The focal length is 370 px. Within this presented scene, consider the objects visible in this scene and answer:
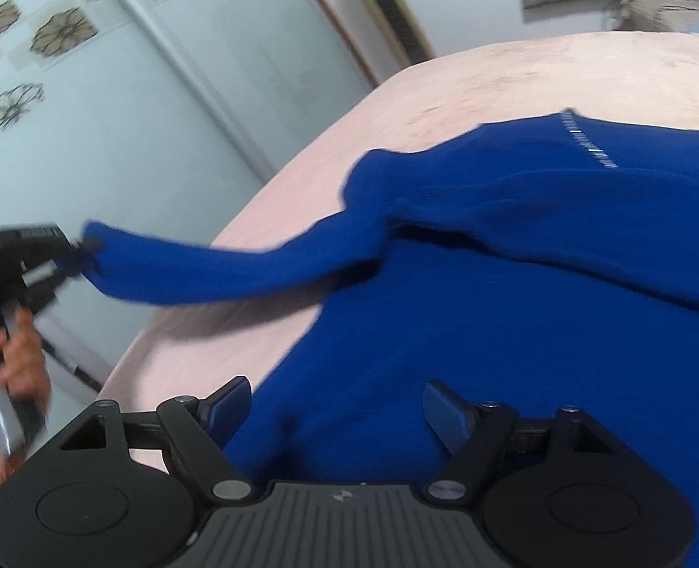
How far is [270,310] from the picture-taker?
30.5 centimetres

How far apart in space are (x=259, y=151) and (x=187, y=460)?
1.045 meters

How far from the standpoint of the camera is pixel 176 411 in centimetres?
8.2

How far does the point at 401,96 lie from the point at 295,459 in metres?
0.580

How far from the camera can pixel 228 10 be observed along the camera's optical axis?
2.877 ft

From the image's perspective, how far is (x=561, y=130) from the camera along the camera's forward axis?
0.273 metres

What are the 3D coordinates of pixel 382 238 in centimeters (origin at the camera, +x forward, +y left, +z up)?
(26.9, -2.4, 3.4)

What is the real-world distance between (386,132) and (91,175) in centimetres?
66.6

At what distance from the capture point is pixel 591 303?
0.162 metres

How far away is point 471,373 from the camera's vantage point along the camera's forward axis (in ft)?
0.575

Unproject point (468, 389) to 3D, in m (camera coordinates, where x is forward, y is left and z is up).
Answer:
(0.170, -0.059, -0.052)

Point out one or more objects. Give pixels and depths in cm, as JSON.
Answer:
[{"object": "pink bed", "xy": [469, 91], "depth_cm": 44.8}, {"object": "blue knit sweater", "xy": [517, 312], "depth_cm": 18.4}]

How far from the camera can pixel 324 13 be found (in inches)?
48.89

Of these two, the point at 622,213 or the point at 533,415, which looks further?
the point at 622,213

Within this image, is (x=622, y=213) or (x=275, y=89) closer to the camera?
(x=622, y=213)

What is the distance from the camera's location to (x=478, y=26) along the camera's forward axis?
3.577ft

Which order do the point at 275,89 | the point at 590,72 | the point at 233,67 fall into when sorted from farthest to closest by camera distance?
1. the point at 275,89
2. the point at 233,67
3. the point at 590,72

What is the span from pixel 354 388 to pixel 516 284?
112mm
